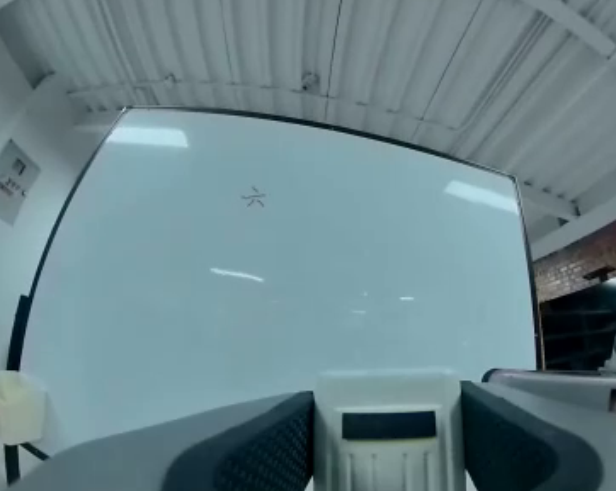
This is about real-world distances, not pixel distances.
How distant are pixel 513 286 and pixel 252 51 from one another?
203.6cm

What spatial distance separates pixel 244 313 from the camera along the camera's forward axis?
1.538 feet

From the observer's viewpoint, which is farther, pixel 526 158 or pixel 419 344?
pixel 526 158

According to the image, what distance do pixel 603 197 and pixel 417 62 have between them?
2.279 m

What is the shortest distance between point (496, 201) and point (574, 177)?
2287 millimetres

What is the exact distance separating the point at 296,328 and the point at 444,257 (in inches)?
13.58

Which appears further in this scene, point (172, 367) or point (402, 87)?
point (402, 87)

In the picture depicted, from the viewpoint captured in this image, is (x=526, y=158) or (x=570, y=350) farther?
(x=526, y=158)

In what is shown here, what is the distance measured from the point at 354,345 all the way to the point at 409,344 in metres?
0.106

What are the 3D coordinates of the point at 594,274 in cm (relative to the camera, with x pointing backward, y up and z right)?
(-115.1, -17.4, 210.8)

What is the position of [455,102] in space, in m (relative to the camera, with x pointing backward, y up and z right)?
(-1.528, 1.069, 0.986)

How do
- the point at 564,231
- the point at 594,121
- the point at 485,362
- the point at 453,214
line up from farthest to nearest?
the point at 564,231 > the point at 594,121 > the point at 453,214 > the point at 485,362

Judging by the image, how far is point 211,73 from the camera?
183.3cm

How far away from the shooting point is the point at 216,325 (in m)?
0.461

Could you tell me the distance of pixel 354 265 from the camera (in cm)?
49.9

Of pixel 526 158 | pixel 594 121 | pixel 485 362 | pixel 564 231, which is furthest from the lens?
pixel 564 231

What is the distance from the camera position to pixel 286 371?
427 millimetres

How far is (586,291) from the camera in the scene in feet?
3.765

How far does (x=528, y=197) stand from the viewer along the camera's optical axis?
6.240ft

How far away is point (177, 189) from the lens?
1.899 feet

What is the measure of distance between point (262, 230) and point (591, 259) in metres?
3.014

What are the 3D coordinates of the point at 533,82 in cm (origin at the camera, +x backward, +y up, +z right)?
(-113.5, 116.2, 139.0)

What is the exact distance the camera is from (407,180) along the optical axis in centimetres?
58.3
